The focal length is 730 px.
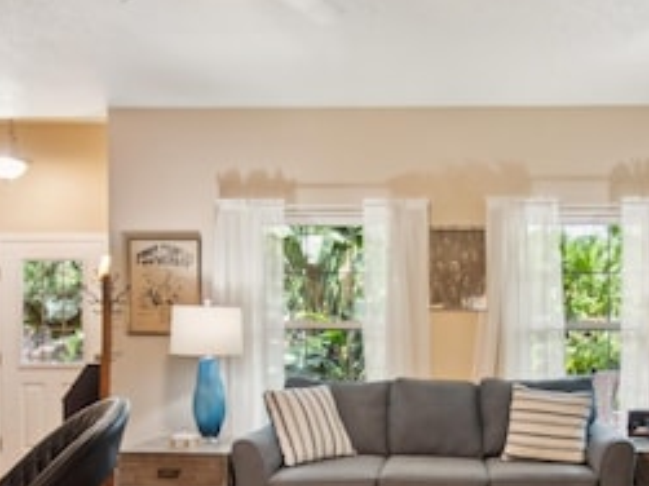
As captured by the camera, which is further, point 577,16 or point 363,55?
point 363,55

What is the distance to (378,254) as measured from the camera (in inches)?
184

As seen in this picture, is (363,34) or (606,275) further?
(606,275)

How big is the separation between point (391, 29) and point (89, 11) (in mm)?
1349

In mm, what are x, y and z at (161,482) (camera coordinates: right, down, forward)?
(-841, 1283, 3954)

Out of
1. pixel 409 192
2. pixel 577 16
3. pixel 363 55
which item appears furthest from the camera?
pixel 409 192

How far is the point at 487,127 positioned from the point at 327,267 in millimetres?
1361

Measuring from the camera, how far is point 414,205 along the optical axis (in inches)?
183

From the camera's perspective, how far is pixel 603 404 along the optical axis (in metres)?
4.23

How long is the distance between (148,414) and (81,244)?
207 cm

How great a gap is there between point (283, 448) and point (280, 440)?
0.04m

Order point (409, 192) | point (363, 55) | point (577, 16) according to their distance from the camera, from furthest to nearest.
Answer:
point (409, 192) > point (363, 55) > point (577, 16)

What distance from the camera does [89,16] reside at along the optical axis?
3705 millimetres

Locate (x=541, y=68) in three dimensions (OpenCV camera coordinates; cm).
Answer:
(119, -93, 396)

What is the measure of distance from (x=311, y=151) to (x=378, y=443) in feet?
6.29

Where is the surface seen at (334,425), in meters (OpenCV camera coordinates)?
(0.07, 1.03, 4.08)

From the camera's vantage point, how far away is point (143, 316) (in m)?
4.95

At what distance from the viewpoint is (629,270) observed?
4.35 metres

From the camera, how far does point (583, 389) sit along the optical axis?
3.99m

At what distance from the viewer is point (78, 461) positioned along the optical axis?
1.76 meters

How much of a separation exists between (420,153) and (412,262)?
696 millimetres

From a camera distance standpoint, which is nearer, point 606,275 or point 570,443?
point 570,443

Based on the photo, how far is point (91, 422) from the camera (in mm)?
2038
